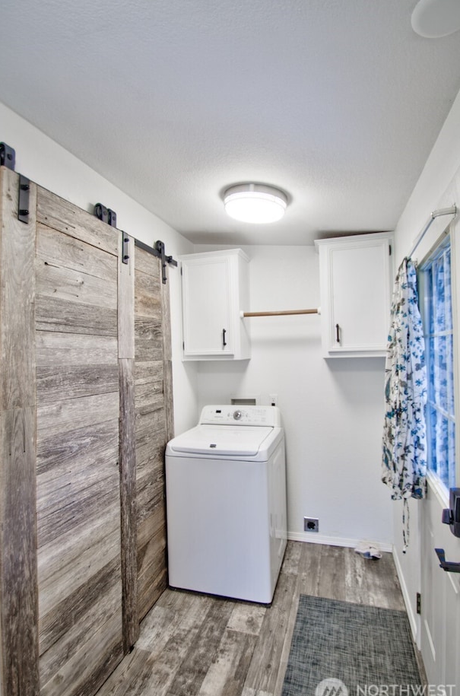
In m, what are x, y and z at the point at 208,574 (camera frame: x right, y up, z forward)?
(-0.13, -1.40, 2.25)

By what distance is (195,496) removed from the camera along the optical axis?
226 centimetres

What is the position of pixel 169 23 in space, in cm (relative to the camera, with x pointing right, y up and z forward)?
(-15, 83, 94)

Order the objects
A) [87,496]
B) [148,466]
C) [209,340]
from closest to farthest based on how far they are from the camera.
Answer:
1. [87,496]
2. [148,466]
3. [209,340]

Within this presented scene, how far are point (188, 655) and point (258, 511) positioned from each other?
75 cm

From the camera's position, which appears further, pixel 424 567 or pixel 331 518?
pixel 331 518

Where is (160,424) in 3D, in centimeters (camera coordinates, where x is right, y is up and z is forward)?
(-45, -49, 233)

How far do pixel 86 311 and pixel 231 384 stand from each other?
5.24 ft

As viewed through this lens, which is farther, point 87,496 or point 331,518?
point 331,518

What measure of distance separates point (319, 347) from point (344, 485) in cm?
107

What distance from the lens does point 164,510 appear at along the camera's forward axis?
92.1 inches

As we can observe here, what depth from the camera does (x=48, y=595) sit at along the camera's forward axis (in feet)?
4.51

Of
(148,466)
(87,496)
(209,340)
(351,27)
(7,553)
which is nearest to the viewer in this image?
(351,27)

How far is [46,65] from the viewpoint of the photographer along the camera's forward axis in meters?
1.10

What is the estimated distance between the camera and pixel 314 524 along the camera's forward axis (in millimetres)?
2846

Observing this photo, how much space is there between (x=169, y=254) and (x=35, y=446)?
1.63 metres

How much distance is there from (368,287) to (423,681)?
6.81 feet

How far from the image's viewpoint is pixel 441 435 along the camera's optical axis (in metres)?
1.53

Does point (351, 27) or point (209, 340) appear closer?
point (351, 27)

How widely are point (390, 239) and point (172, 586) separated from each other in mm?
2668

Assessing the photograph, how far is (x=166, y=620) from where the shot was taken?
2053 mm

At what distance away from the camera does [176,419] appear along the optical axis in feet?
8.67

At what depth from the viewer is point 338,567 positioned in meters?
2.51
